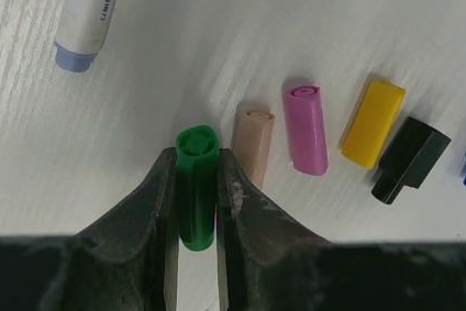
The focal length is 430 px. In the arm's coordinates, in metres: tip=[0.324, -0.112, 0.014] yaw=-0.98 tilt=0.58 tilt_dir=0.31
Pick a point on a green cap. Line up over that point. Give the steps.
Green cap: at (199, 142)
Spot straight below the gripper: (197, 157)
Error right in the picture ≈ -0.002 m
Error up in the picture ≈ 0.012 m
Picture right, in the arm's axes = (cos(yaw), sin(yaw)) = (cos(-0.98), sin(-0.98)) = (0.557, -0.830)
Picture up, in the arm's axes = (-sin(yaw), cos(yaw)) = (0.830, 0.557)
Move = error right * picture right + error up * picture up = -0.002 * (0.557, -0.830) + 0.012 * (0.830, 0.557) = (0.009, 0.008) m
Target = tip + move = (0.324, -0.112) + (0.009, 0.008) = (0.333, -0.104) m
Length of the move = sqrt(0.009^2 + 0.008^2) = 0.012 m
Lined up already (within 0.02 m)? 0.012 < 0.02, so yes
